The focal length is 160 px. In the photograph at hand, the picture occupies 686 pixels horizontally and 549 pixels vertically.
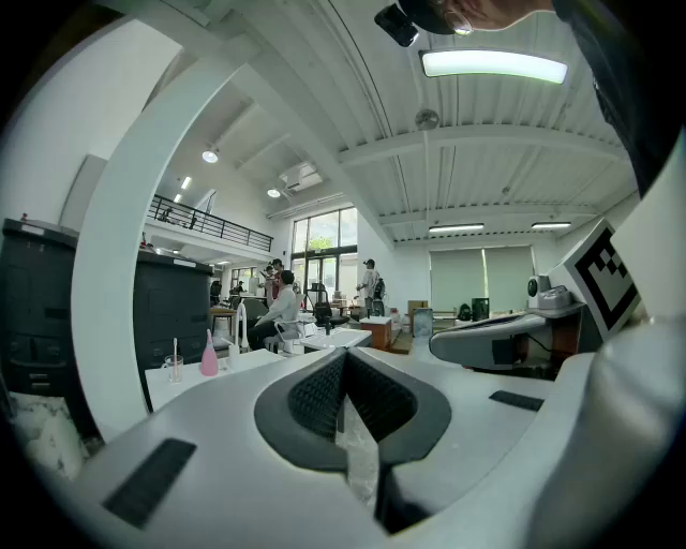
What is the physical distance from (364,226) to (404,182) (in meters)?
3.45

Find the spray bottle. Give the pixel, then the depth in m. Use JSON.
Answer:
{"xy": [209, 355], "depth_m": 0.588}

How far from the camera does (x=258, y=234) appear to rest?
6.81 m

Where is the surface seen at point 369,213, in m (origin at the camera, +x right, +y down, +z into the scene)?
(0.478, -1.107, 2.928)

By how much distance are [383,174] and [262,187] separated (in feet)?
21.48

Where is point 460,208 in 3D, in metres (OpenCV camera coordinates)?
(2.394, -1.315, 2.774)

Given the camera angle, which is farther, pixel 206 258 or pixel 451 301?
pixel 206 258

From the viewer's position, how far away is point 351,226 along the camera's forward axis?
6.27m

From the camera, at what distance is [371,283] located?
3.31 meters

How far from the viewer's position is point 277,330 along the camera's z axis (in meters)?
1.60

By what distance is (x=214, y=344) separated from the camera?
3.538 ft

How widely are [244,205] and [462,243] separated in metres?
8.30

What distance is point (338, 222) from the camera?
21.481 ft

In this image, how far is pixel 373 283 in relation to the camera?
10.815 ft

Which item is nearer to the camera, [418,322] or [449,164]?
[449,164]

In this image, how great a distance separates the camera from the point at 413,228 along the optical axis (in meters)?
4.14

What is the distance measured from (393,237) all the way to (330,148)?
3773 millimetres

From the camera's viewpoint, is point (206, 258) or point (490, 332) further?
point (206, 258)
